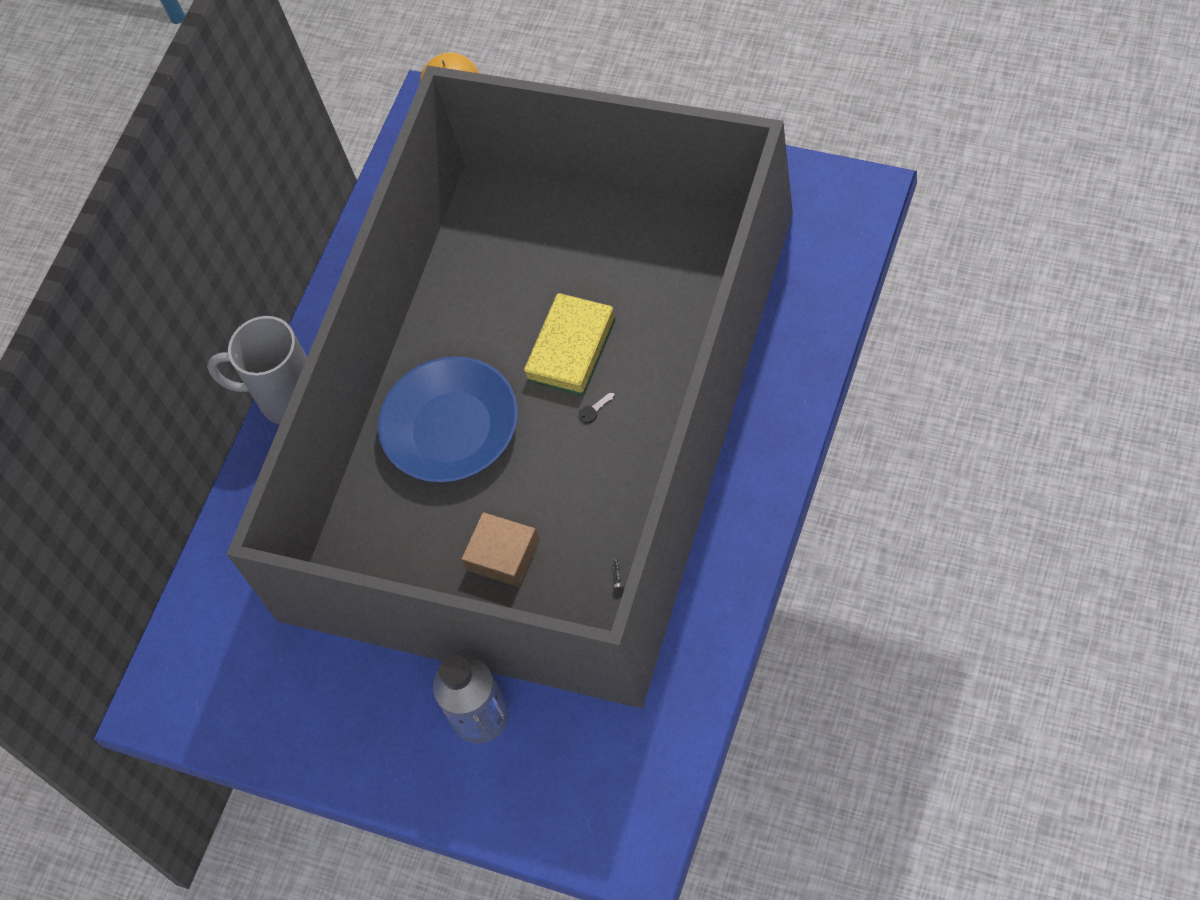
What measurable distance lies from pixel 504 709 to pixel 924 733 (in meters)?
0.900

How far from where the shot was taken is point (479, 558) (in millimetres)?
2011

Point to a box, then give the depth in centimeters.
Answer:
[500, 549], 201.2 centimeters

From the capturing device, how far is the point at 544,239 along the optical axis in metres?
2.216

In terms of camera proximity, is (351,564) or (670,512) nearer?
(670,512)

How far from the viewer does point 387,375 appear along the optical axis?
7.097ft

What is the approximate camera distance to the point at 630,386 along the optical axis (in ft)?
6.930

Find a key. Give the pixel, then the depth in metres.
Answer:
[594,409], 2.102 metres

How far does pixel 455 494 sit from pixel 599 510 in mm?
157

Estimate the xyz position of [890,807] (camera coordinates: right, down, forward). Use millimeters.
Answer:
(387, 476, 2613)

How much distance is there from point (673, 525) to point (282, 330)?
1.629 ft

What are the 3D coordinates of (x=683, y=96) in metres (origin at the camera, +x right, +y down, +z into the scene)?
(0.136, -0.577, 3.204)

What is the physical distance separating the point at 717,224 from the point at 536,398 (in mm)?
288

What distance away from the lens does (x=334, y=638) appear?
202.9 cm

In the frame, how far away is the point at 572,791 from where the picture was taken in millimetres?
1916

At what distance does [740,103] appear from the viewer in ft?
10.437

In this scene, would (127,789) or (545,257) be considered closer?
(545,257)

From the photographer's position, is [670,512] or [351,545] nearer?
[670,512]

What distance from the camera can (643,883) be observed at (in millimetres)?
1864
